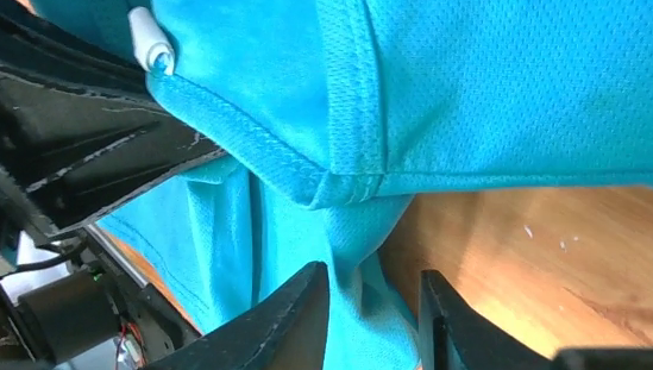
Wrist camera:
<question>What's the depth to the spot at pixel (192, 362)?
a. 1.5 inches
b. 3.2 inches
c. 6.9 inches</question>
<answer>b.</answer>
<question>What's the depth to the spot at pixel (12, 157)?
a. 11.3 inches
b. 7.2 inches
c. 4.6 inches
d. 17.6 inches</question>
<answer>b.</answer>
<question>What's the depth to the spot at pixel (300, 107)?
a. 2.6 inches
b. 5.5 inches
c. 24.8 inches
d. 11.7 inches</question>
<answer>b.</answer>
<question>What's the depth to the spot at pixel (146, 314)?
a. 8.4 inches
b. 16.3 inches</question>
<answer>b.</answer>
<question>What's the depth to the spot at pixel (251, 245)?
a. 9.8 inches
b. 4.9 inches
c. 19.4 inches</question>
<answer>a.</answer>
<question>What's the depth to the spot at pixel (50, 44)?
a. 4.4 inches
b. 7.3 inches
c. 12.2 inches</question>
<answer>b.</answer>
